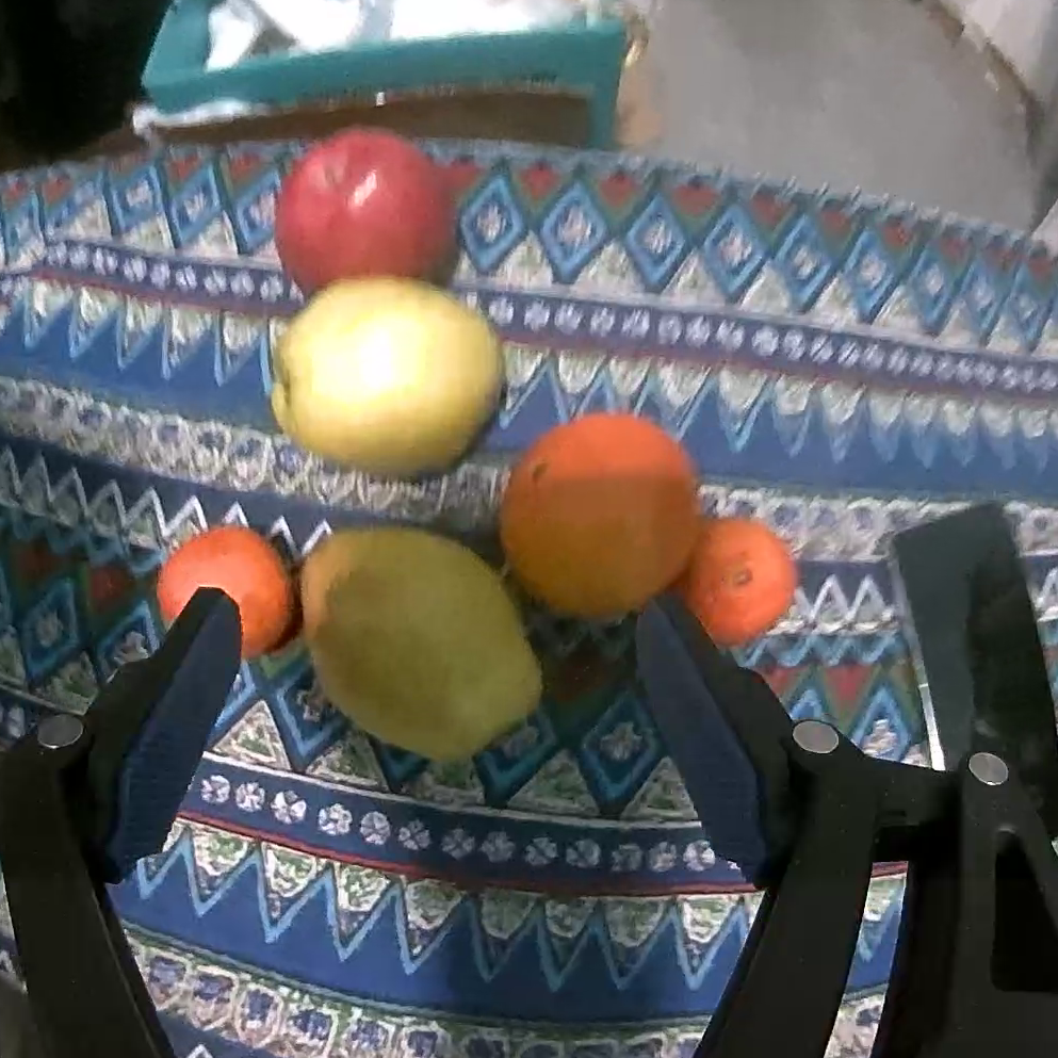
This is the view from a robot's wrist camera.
If the red apple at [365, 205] had to be moved to sit on the centre marker, should it go right or left?

right

Would turning the camera left reduce the error in centring the red apple?

yes

